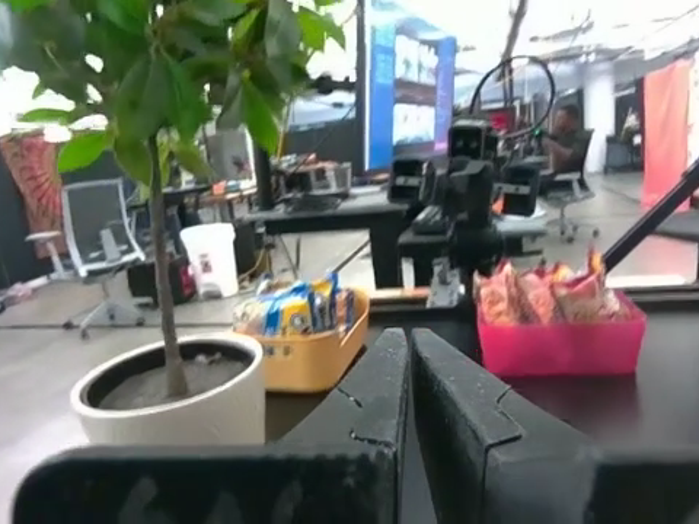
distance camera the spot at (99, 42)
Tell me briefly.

The camera is 9.6 inches from the spot at (99, 42).

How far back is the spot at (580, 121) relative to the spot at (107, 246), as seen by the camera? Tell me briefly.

Depth difference is 33.2 inches.

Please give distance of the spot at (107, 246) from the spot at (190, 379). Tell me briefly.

approx 148.9 inches

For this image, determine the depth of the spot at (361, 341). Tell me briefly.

26.6 inches from the camera.

